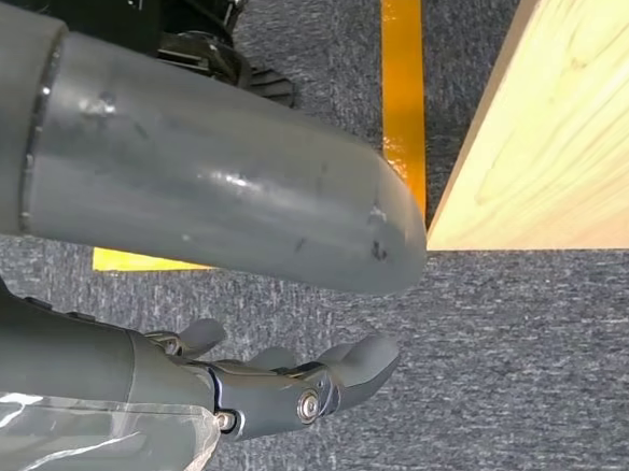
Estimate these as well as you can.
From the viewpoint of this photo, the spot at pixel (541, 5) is 7 inches away.
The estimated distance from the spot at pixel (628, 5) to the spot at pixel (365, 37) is 26 inches.
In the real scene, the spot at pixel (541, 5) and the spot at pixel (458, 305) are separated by 22 inches, point to point.
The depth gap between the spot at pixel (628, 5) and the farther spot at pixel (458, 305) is 20 inches.
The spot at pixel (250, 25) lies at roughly 33 inches from the camera.
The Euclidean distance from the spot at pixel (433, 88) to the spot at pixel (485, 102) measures 21 inches.
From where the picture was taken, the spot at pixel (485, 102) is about 11 inches away.
